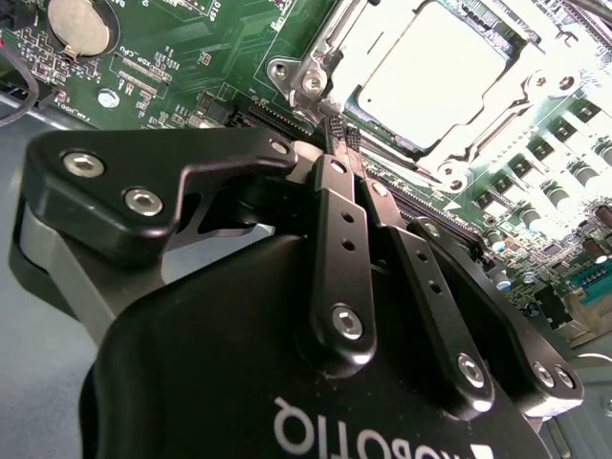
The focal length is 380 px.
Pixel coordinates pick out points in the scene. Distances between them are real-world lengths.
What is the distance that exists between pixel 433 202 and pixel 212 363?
0.484ft

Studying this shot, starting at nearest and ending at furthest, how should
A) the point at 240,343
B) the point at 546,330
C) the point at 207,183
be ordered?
the point at 240,343
the point at 207,183
the point at 546,330

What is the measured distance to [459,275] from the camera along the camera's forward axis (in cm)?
11.5

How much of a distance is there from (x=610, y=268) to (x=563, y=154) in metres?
0.086

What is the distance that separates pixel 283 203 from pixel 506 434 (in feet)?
0.265

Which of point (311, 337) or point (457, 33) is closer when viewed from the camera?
point (311, 337)

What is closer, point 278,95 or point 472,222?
point 278,95

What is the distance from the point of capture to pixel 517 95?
14.4 cm

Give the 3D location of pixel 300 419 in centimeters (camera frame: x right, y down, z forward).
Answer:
(-0.1, 3.1, 6.1)

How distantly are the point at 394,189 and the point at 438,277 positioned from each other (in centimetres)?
8.0

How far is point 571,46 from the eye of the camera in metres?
0.134

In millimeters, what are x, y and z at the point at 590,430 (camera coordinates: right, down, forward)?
(128, 91, 168)

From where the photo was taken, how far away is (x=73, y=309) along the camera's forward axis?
0.243 ft

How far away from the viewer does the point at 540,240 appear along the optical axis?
19.7cm

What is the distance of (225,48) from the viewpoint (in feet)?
0.453

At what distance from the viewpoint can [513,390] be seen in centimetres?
9.1

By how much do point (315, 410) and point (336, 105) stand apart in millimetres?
112

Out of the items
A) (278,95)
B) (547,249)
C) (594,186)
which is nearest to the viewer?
(278,95)

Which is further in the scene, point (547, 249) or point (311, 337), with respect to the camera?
point (547, 249)

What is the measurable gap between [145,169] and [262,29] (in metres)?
0.080

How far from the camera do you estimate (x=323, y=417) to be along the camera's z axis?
6.3 cm

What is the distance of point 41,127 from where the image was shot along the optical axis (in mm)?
147

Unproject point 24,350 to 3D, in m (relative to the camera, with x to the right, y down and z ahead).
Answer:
(-0.185, 0.081, 0.247)
